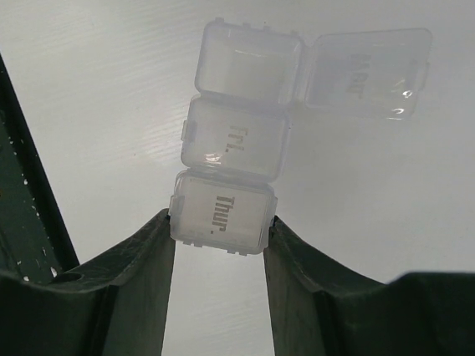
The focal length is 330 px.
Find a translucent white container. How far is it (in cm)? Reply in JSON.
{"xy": [225, 213], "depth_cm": 12.7}
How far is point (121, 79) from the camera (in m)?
0.272
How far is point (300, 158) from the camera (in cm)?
28.0
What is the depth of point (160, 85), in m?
0.272
